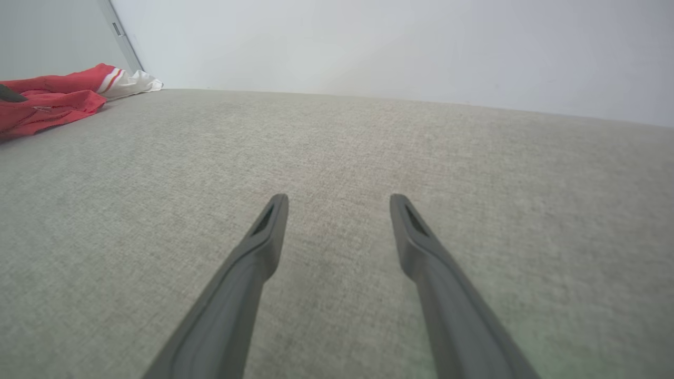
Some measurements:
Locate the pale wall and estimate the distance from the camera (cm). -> x=395, y=48, 42.6 cm
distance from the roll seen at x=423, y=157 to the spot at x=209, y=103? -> Can't see any roll
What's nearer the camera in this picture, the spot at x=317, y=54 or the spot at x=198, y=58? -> The spot at x=317, y=54
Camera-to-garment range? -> 31.5 cm
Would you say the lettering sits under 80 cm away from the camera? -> Not in the image
